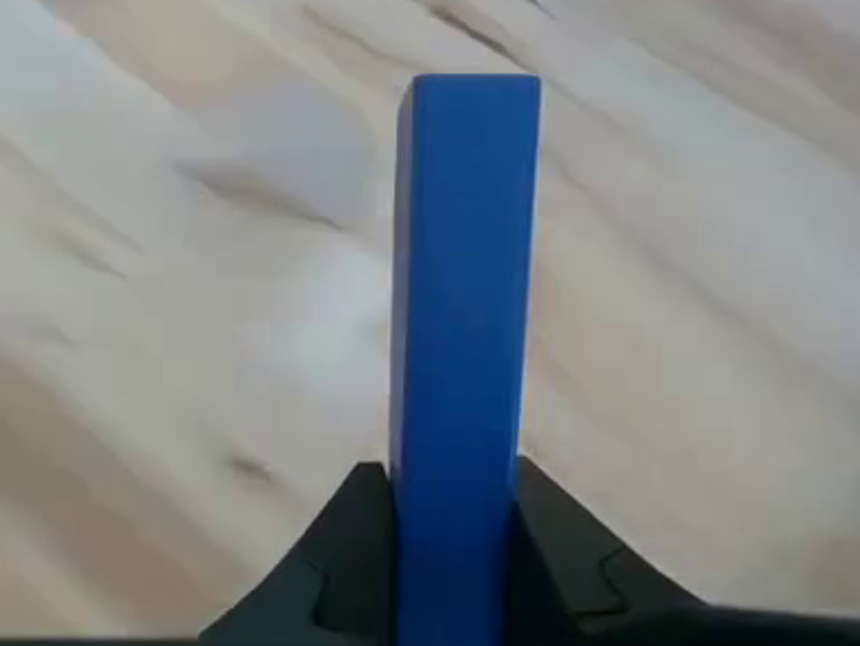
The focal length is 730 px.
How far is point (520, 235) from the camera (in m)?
0.083
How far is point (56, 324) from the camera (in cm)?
22.7
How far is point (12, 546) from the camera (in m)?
0.215
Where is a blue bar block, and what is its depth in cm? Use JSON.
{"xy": [466, 112], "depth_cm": 8.1}
